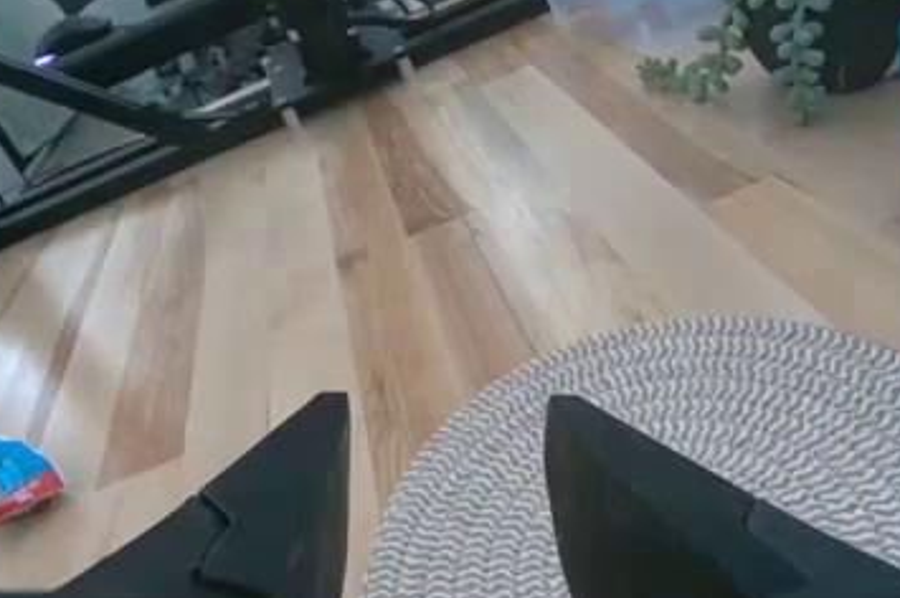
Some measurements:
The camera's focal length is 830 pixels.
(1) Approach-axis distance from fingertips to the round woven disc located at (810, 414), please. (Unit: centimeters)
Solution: Approximately 12.5 centimeters.
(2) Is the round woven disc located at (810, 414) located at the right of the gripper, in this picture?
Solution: Yep.
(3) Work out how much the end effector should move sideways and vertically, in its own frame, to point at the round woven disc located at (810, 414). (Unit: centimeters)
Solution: Right: 12.3 centimeters, down: 6.9 centimeters.
